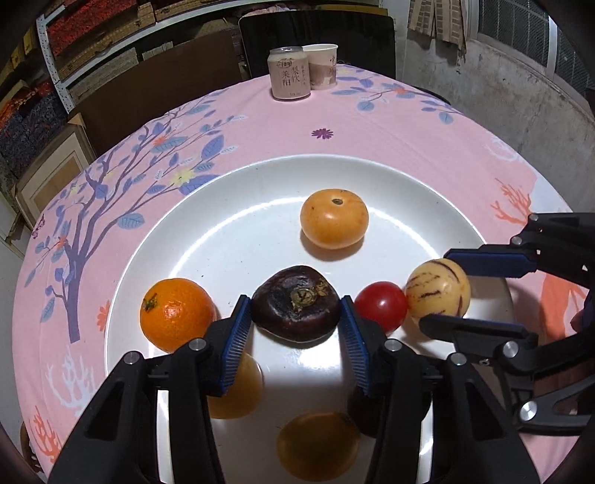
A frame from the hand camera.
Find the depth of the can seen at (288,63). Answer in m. Roughly 0.266m
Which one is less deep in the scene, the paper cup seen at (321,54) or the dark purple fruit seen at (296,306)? The dark purple fruit
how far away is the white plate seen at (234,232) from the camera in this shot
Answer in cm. Roughly 16.6cm
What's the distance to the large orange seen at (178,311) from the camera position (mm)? Roughly 102mm
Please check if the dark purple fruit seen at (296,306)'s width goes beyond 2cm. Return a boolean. True
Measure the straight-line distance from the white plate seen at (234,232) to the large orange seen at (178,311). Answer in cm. Roughly 7.8cm
